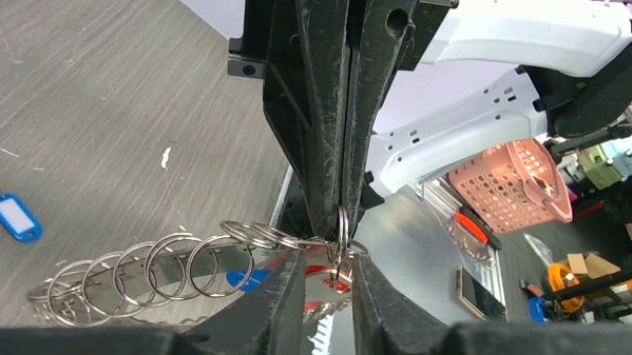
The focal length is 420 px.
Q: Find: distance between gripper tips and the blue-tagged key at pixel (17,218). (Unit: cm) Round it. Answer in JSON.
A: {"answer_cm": 34}
